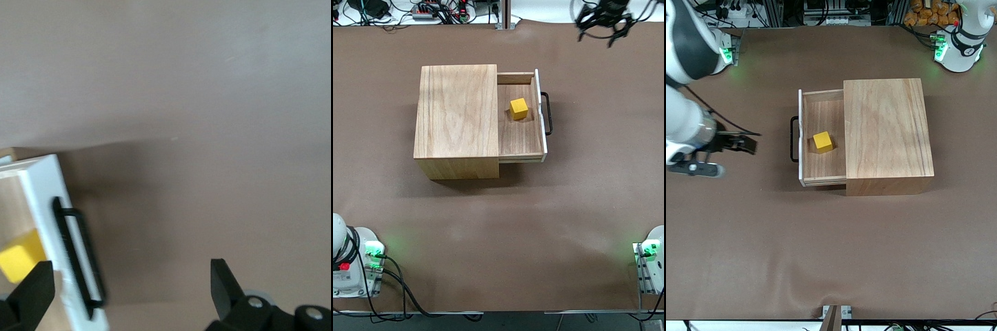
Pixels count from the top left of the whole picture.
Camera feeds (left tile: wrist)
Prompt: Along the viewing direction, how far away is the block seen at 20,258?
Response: 36.4 cm

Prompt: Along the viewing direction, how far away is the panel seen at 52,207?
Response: 34.7 cm

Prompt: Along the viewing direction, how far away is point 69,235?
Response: 35.8 cm

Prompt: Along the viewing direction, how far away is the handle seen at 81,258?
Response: 37.2 cm

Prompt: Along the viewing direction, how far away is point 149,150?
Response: 48.1 cm

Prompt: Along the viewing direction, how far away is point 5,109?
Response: 47.6 cm

